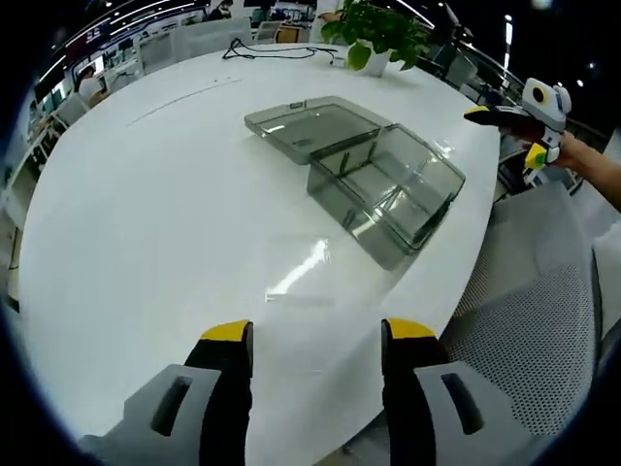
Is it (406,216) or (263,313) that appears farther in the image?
(406,216)

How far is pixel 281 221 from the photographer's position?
0.593ft

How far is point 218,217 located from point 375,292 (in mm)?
153

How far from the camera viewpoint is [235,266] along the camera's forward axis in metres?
0.154

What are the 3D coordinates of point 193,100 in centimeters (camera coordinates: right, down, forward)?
(-24.3, -26.4, 29.3)

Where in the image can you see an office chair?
(542, 291)

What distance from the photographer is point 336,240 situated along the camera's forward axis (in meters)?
0.179

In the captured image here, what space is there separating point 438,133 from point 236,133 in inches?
16.15

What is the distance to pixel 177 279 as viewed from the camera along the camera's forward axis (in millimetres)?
138

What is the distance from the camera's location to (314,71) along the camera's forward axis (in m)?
0.449

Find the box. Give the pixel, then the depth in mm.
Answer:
(389,190), 223 mm

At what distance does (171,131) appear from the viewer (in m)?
0.234

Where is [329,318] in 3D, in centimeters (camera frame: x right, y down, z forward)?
(1.1, 6.5, 14.4)

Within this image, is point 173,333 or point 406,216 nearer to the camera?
point 173,333

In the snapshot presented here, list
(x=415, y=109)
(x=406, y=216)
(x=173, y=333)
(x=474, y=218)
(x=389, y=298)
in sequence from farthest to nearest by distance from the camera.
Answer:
(x=415, y=109)
(x=474, y=218)
(x=406, y=216)
(x=389, y=298)
(x=173, y=333)

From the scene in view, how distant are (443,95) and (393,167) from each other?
0.900 metres

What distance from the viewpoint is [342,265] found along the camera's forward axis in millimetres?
168

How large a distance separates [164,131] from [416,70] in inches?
65.41

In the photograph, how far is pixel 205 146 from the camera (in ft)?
0.727
